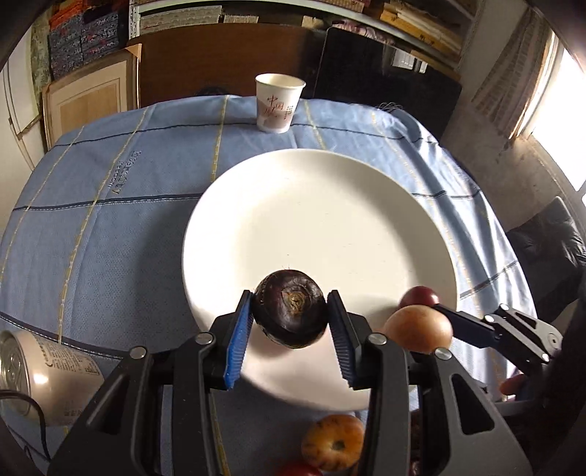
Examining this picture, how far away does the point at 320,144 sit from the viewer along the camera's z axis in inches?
12.83

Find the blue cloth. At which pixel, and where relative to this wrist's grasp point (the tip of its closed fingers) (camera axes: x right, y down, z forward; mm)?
[109,227], offset (-191, -49, 52)

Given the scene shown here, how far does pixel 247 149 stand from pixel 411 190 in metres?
0.25

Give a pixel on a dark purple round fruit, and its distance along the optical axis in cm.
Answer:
[290, 309], 10.7 cm

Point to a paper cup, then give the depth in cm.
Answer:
[279,102], 27.2 cm

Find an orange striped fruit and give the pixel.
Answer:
[333,441]

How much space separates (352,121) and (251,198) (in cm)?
31.6

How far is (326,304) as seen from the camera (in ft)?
0.38

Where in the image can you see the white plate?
[329, 219]

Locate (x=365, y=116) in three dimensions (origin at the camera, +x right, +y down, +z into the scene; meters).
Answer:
(0.164, -0.269, 0.413)

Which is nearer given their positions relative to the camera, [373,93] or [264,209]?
[264,209]

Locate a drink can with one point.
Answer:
[44, 381]

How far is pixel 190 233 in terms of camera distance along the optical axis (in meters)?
0.16

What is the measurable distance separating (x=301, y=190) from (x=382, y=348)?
195mm

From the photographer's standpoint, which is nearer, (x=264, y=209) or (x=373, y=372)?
(x=373, y=372)

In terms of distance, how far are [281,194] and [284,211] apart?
0.02 meters

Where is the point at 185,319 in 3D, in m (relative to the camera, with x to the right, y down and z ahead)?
(-0.082, 0.061, 0.155)

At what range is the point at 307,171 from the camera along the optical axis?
0.24 meters

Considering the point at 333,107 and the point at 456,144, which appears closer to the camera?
the point at 333,107

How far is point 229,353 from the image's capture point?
74 mm

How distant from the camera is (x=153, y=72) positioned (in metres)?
0.68

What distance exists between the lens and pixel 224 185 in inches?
7.48

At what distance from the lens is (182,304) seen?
161 millimetres
